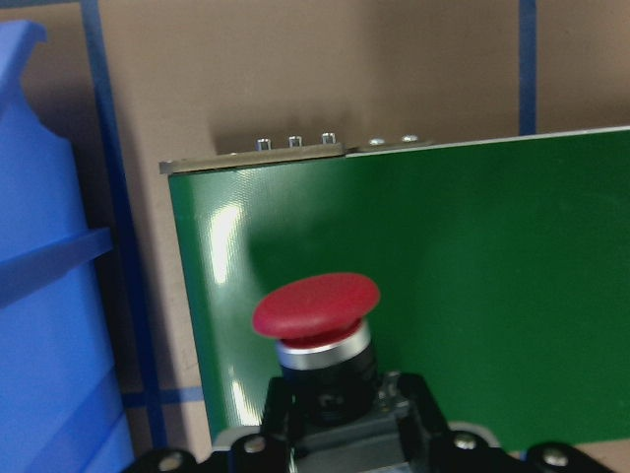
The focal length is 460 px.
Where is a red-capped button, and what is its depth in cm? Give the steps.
Location: (309, 307)
Edge pixels: (255, 310), (376, 302)
Size in the image = sqrt((376 - 255)^2 + (310 - 302)^2) = 121 px
Physical size ≈ 4.0 cm
Distance = focal length * physical size / size in the image = 460 * 4.0 / 121 = 15.2 cm
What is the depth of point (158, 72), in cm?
25.5
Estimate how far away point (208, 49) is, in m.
0.253
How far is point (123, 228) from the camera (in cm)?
27.1
